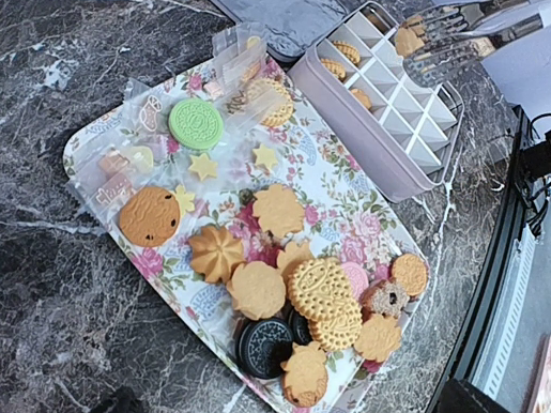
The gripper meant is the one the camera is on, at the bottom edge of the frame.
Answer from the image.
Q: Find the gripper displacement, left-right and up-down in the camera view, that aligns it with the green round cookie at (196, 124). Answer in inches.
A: Left by 2.9 in, up by 1.6 in
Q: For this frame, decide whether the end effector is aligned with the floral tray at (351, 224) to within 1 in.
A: No
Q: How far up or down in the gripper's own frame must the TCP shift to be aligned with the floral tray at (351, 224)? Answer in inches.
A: Down by 2.2 in
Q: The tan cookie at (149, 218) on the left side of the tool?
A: Yes
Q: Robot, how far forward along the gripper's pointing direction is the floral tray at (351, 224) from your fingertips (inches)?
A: 9.5 in
